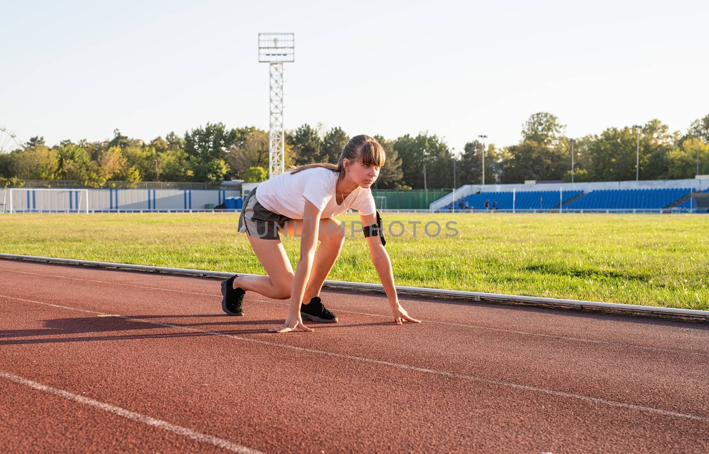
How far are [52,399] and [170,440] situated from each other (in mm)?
1083

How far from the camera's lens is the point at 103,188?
6762 cm

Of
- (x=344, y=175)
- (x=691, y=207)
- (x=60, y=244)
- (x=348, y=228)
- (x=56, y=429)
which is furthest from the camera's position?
(x=691, y=207)

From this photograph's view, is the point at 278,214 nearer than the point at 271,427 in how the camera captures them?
No

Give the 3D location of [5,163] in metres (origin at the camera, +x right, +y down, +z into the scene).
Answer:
(-42.75, -7.83, 77.12)

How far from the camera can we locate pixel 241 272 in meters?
10.8

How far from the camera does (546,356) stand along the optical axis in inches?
197

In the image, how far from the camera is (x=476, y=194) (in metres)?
70.8

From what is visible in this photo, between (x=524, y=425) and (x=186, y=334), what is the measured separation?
10.8 feet

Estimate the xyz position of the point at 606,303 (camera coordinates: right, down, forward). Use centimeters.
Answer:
(283, 86, 704)

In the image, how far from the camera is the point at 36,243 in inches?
698

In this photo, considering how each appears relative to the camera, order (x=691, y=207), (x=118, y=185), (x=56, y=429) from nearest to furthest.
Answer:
(x=56, y=429) < (x=691, y=207) < (x=118, y=185)

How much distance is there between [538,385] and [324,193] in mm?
2125

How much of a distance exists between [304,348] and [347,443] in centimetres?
195

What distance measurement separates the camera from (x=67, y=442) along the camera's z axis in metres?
3.16

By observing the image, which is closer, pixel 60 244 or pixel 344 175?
pixel 344 175

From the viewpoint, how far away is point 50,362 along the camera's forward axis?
182 inches

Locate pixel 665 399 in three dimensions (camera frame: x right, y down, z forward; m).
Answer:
(1.94, 1.08, 3.93)

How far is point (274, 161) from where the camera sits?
183ft

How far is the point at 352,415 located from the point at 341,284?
520cm

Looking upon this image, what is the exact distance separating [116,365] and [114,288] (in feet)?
14.4

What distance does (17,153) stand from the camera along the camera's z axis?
77.1 metres

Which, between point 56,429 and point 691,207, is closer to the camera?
point 56,429
